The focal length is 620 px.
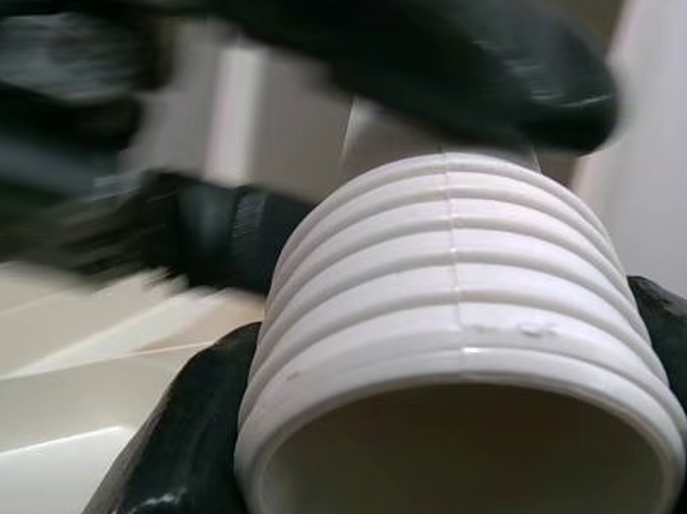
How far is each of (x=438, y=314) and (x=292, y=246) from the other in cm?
2.8

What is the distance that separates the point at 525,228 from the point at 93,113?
0.189 ft

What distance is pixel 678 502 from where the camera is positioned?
5.9 centimetres

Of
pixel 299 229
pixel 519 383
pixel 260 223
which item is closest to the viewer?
pixel 519 383

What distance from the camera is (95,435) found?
0.850 feet

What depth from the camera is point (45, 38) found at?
3.18 inches

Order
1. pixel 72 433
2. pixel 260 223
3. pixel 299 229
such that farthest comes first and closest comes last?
pixel 72 433
pixel 260 223
pixel 299 229

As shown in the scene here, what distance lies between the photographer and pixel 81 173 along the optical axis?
3.23 inches

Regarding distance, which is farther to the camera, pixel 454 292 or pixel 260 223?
pixel 260 223

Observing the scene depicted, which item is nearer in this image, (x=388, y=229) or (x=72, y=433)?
(x=388, y=229)

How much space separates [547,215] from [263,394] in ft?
0.12

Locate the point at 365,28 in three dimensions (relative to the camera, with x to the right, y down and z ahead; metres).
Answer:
(0.002, -0.024, 0.065)

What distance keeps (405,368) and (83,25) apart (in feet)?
0.21

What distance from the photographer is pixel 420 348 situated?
0.05 metres

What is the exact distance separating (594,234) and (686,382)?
1.8 cm

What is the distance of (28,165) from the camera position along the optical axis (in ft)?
0.27

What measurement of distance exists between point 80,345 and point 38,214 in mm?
286

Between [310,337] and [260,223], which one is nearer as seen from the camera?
[310,337]

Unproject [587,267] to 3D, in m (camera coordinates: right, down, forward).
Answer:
(0.025, 0.001, 0.062)

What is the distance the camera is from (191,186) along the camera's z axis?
0.395 ft

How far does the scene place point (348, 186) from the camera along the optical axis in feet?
0.24

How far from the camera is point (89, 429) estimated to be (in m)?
0.26

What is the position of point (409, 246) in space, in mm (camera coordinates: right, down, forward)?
(7, -1, 61)
